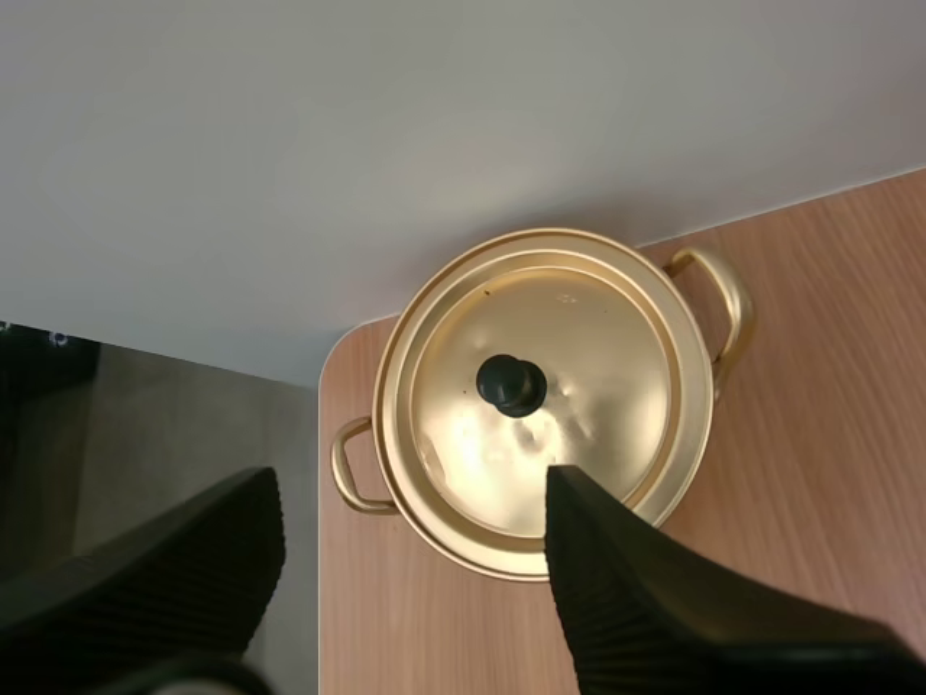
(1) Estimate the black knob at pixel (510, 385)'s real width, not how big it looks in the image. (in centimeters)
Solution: 3.5 centimeters
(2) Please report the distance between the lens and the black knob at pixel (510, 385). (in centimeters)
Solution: 24.8 centimeters
